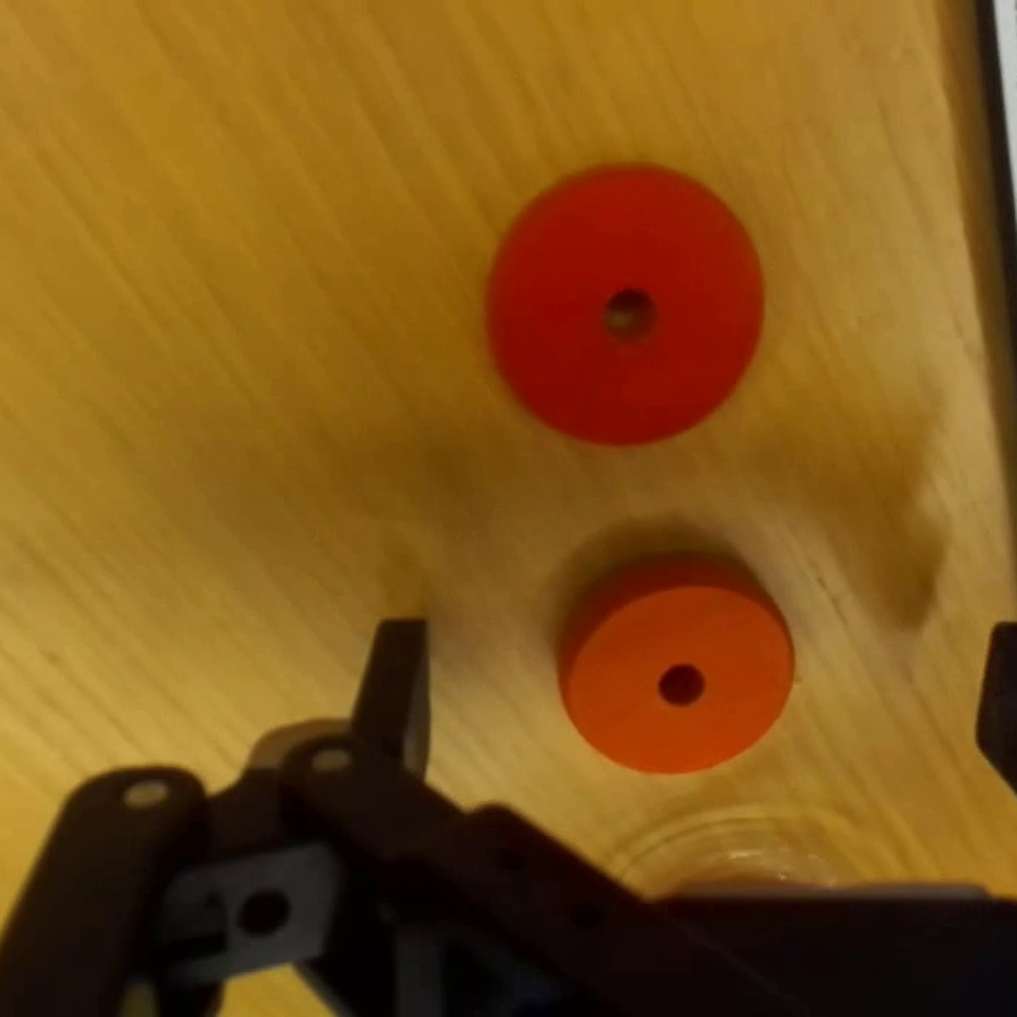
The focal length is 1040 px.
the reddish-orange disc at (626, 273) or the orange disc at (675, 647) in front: The reddish-orange disc
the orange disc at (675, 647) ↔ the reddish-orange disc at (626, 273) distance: 6 centimetres
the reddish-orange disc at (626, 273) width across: 4 centimetres
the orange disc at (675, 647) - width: 4 centimetres
